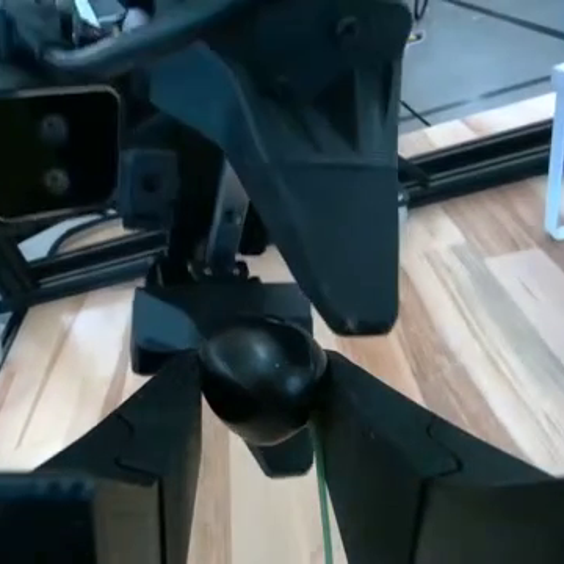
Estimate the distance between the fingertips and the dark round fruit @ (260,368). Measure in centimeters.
1.8
